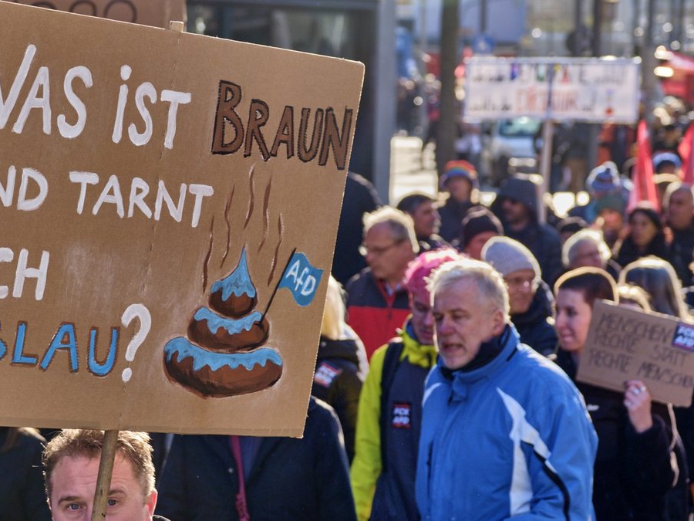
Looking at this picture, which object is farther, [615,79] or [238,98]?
[615,79]

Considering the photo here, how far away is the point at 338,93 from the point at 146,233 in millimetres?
669

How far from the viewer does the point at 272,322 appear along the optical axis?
6.71 meters

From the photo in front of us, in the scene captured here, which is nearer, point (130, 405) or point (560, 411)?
point (130, 405)

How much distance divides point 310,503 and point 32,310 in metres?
3.46

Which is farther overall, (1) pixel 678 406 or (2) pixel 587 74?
(2) pixel 587 74

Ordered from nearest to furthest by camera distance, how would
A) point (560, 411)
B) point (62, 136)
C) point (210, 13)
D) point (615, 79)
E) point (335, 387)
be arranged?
point (62, 136), point (560, 411), point (335, 387), point (210, 13), point (615, 79)

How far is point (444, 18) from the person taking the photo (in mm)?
37647

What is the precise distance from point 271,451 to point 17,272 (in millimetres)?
3522

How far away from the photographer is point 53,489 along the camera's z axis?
21.9 feet

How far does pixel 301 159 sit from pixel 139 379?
657mm

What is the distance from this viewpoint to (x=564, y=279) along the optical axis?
1136cm

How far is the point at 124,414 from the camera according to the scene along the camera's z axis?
629 centimetres

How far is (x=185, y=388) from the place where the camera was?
645 centimetres

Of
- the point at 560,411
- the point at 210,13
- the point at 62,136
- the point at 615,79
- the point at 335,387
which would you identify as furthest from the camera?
the point at 615,79

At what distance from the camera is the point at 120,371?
629cm

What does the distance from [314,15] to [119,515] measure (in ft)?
53.6

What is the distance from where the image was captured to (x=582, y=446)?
819 centimetres

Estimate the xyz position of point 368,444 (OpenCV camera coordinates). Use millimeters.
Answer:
(70, 605, 10312)

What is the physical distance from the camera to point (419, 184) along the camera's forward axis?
201 feet

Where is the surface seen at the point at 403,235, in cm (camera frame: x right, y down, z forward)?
(25, -11, 1374)

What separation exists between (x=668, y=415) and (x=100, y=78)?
5100mm

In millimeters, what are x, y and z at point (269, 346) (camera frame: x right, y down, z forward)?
(-166, 185, 6701)
